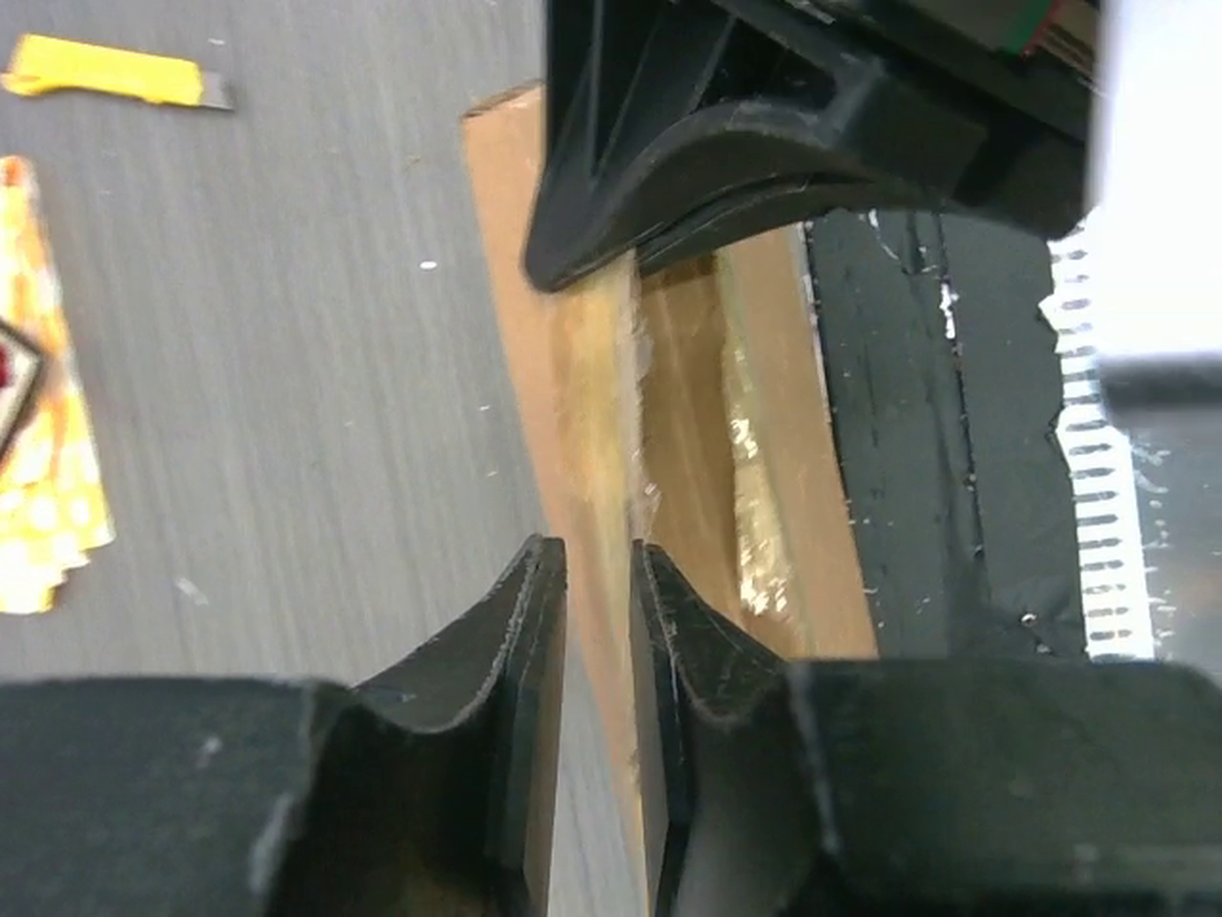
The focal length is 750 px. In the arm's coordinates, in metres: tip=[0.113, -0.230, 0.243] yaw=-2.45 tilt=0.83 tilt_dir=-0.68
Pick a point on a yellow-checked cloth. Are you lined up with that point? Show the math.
Yellow-checked cloth: at (52, 501)
Spot straight below the gripper: (623, 531)
Offset right in the picture ≈ -0.380 m
Offset up in the picture ≈ -0.025 m, after correcting for the viewing angle (in raw pixels, the point is above the landing spot)
Picture right, in the arm's axes = (cos(yaw), sin(yaw)) = (cos(-2.45), sin(-2.45)) = (-0.770, -0.638)
Picture up, in the arm's axes = (-sin(yaw), cos(yaw)) = (0.638, -0.770)
Move = offset right × picture right + offset up × picture up = -0.380 × (-0.770, -0.638) + (-0.025) × (0.638, -0.770) = (0.277, 0.262) m
Goal = tip + move = (0.113, -0.230) + (0.277, 0.262) = (0.390, 0.032) m
Length of the move = √(0.277² + 0.262²) = 0.381 m
Lined up (within 0.02 m)? 0.381 ≥ 0.02, so no
